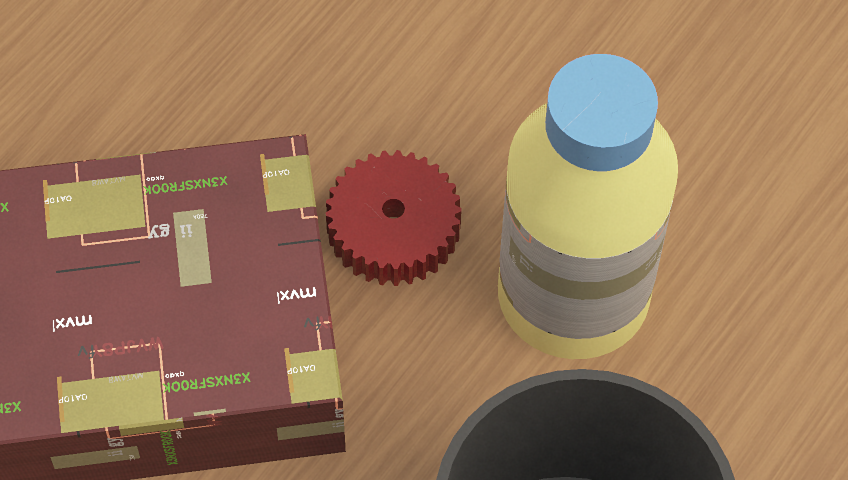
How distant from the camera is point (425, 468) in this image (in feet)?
2.20

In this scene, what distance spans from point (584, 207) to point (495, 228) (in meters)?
0.10

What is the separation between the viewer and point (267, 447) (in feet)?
2.17

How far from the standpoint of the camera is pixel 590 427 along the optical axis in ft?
2.07

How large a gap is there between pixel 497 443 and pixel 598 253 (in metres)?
0.06

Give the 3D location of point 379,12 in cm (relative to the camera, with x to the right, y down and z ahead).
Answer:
(-1.5, -7.8, 74.9)

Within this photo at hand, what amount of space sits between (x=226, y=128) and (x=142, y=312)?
0.10 metres

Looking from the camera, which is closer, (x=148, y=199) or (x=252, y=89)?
(x=148, y=199)

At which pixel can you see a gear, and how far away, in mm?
(385, 236), 695 mm

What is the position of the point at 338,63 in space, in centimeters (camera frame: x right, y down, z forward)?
(-2.9, -5.9, 73.9)

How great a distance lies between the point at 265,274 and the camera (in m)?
0.66

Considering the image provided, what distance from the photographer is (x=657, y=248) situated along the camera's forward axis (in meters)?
0.65

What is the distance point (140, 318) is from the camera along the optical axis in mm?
649

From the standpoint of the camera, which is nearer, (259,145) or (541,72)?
(259,145)

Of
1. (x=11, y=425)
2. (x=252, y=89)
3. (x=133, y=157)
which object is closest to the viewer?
(x=11, y=425)

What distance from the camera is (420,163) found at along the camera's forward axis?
2.321ft

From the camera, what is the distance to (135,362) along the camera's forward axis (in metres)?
0.64
